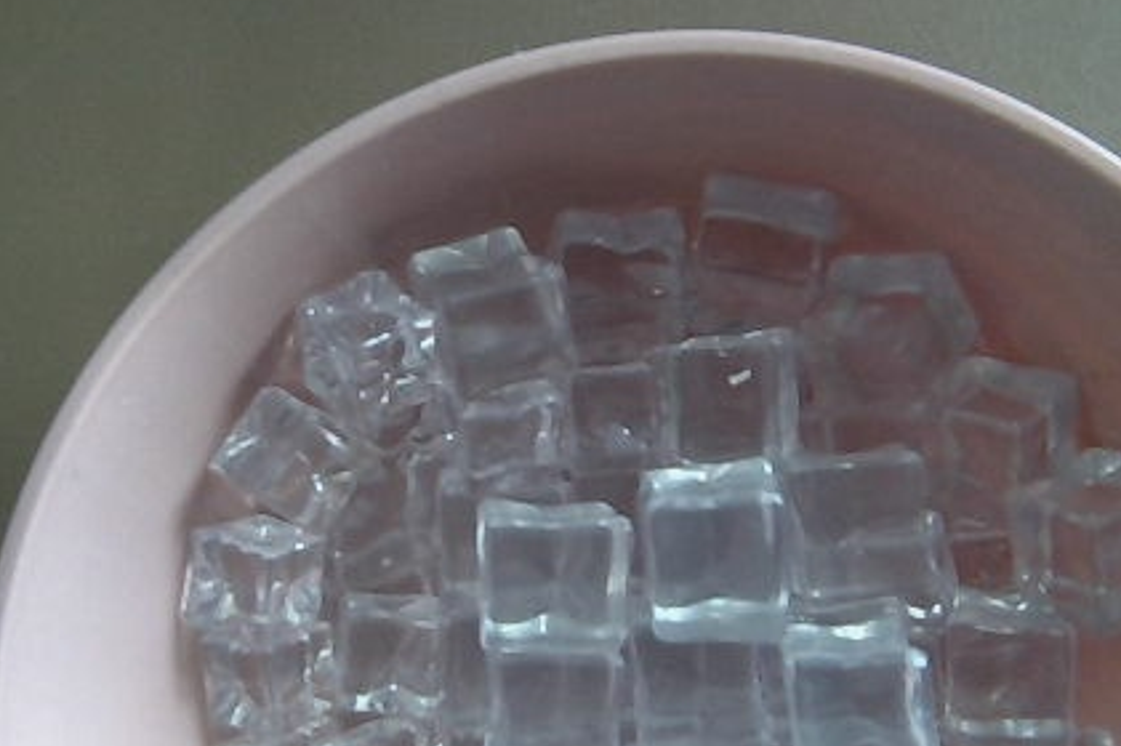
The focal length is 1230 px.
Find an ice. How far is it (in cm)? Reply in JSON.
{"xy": [1103, 536], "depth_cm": 20.6}
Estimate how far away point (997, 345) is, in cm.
21.4
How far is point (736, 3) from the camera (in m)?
0.27
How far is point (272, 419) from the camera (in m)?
0.22
